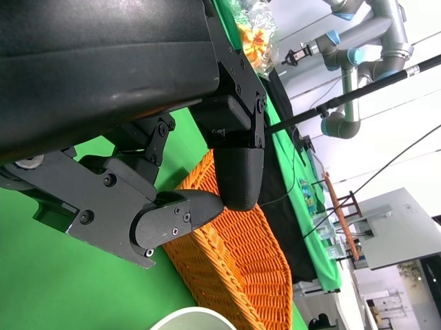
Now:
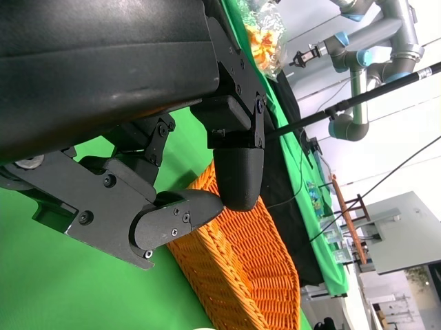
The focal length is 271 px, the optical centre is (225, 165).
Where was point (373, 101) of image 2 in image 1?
[363, 98]
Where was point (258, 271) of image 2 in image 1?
[250, 266]
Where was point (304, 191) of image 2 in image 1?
[297, 188]
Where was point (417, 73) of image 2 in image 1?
[405, 70]
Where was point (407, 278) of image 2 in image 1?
[400, 274]
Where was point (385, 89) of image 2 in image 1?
[374, 87]
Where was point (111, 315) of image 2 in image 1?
[103, 310]
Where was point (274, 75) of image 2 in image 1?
[266, 74]
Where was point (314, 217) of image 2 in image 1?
[307, 214]
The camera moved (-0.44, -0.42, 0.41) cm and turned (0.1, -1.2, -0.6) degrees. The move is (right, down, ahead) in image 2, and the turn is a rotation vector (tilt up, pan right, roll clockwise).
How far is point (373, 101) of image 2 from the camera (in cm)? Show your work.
Match in image 1: (363, 98)
Lens distortion: small
Without the rotation = (363, 98) rotated by (-0.1, 1.2, 0.6) degrees = (371, 99)
Parallax in x = 371 - 373 = -2 px, too small to triangulate
Depth by eye ≈ 183.8 cm
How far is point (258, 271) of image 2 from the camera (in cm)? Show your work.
Match in image 1: (250, 266)
Lens distortion: small
Without the rotation = (250, 266) rotated by (-0.1, 1.2, 0.6) degrees = (255, 267)
Parallax in y = 267 - 271 = -4 px, too small to triangulate
Depth by eye ≈ 48.9 cm
